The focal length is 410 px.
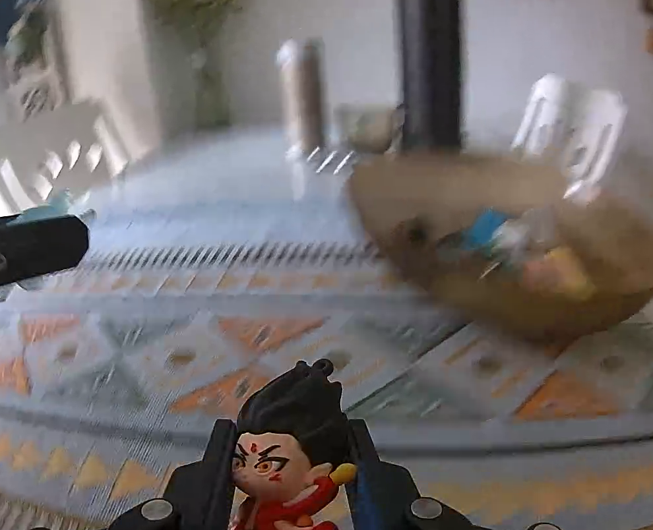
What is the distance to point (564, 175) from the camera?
356mm

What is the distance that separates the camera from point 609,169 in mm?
563

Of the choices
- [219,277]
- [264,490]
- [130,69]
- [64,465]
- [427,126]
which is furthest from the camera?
[130,69]

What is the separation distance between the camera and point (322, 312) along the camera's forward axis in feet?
0.948

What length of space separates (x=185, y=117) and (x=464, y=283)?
966 millimetres

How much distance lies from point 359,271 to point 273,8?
0.859 metres

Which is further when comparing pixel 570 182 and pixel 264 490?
pixel 570 182

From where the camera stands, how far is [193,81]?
0.936m

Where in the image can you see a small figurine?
(280,492)

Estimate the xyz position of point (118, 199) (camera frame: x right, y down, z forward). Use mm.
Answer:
(-306, -108, 548)

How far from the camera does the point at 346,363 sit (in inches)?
9.56

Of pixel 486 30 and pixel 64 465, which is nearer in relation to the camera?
pixel 64 465

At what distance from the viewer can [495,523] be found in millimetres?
146

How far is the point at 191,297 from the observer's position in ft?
1.022

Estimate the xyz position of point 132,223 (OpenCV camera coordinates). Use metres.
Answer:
(-0.234, -0.058, 0.457)

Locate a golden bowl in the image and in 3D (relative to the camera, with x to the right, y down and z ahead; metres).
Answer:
[610,308], at (0.155, 0.017, 0.180)

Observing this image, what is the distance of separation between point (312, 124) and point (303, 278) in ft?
1.314

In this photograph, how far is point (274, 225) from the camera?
1.384ft

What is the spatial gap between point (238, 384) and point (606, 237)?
0.330m
